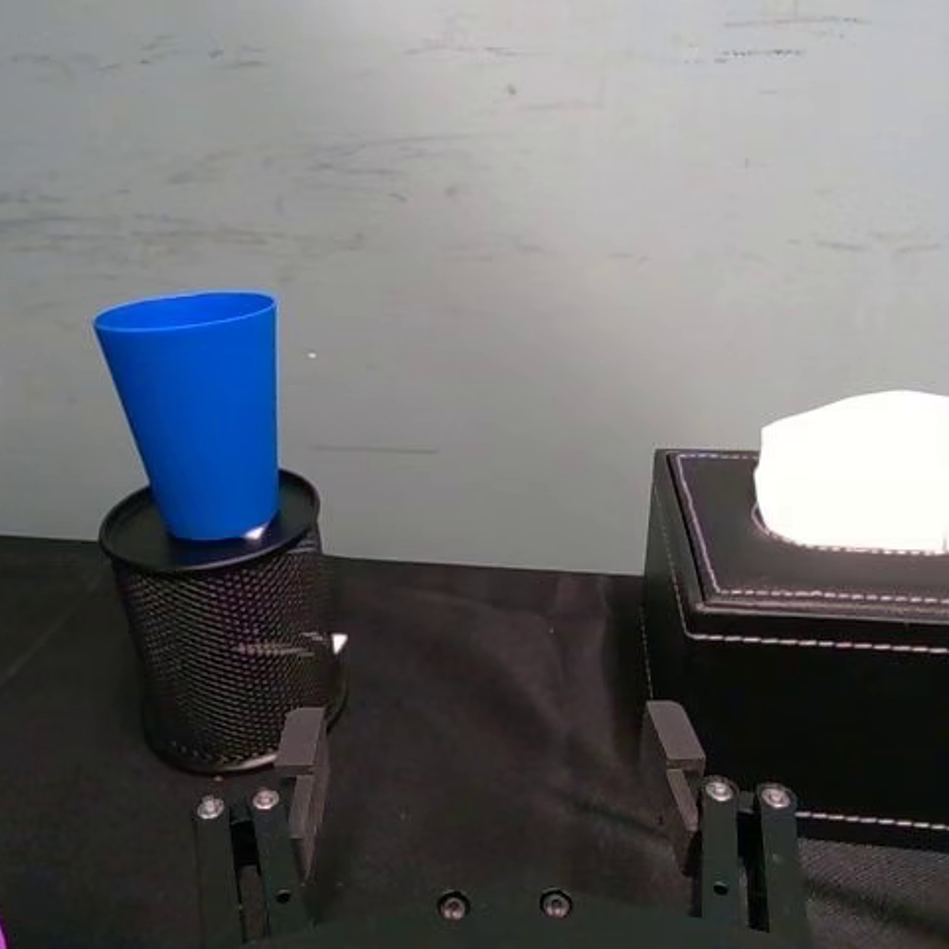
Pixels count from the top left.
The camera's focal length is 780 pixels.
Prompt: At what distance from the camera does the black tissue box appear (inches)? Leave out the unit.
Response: 9.4

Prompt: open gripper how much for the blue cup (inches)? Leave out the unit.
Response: 2.0

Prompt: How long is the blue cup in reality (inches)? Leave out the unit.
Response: 3.7

